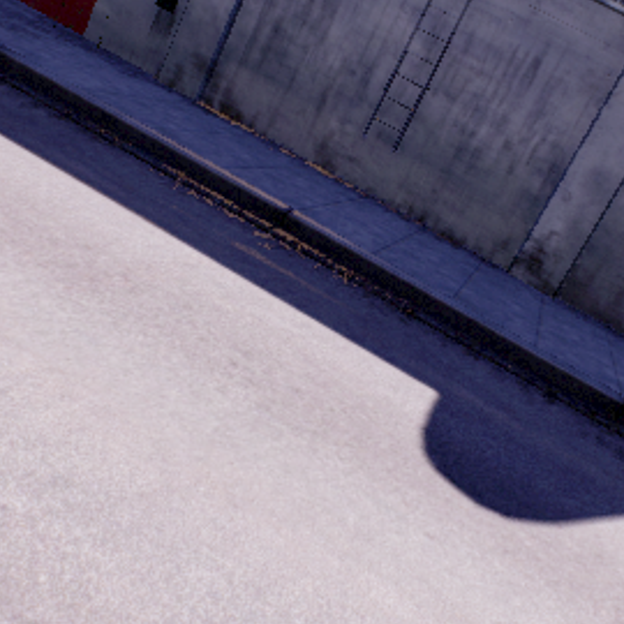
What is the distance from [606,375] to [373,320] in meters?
3.74

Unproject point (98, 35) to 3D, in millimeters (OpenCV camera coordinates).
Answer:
(-4390, -5778, 15536)

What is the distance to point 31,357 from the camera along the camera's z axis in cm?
479

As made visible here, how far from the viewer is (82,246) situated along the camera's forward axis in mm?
6675

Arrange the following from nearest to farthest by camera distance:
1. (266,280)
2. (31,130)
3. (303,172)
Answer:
(266,280) < (31,130) < (303,172)

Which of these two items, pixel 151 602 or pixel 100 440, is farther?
pixel 100 440

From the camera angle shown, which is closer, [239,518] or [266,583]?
[266,583]

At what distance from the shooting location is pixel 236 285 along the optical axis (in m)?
7.51

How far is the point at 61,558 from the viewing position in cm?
348

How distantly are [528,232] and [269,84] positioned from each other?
5820 mm

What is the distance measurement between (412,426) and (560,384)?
3.66 metres

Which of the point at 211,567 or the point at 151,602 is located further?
the point at 211,567

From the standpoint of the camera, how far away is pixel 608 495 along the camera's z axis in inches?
273

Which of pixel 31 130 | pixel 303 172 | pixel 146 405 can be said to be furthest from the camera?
pixel 303 172

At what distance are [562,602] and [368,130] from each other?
419 inches

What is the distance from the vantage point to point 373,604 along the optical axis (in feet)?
13.5

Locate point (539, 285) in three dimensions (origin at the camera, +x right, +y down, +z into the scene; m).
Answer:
(4.25, -0.50, 13.38)

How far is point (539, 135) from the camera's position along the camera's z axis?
514 inches

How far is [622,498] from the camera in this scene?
7025 millimetres

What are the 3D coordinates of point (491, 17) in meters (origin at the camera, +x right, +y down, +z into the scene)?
(3.27, -5.33, 12.93)

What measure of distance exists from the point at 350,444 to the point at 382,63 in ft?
32.8

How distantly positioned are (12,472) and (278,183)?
8.14 metres

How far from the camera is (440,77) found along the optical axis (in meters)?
13.4
